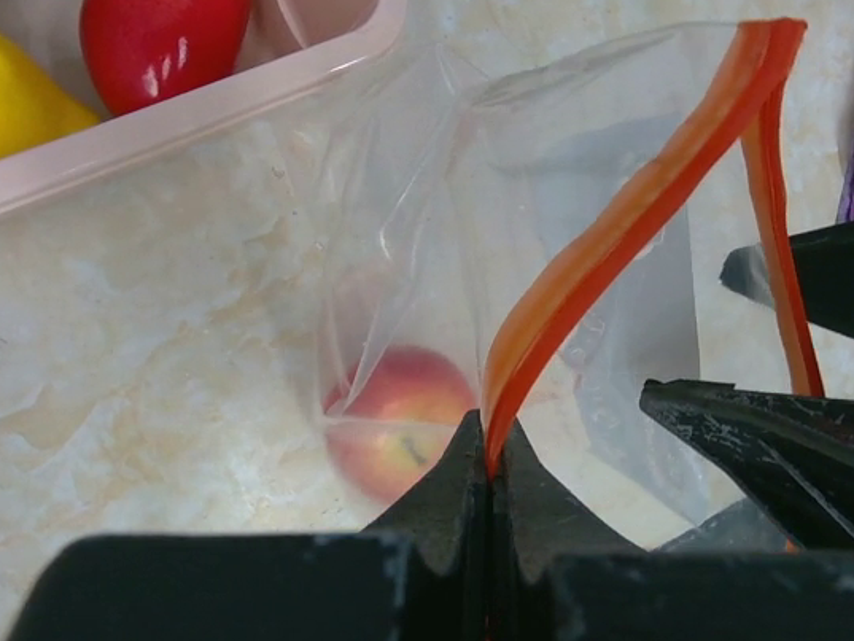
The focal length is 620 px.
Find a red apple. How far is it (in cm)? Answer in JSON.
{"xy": [415, 388], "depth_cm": 39.8}
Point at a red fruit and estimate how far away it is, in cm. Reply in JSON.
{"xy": [161, 29], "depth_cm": 27.4}
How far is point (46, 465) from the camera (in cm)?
31.5
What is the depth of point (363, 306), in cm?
38.0
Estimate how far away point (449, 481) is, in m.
0.101
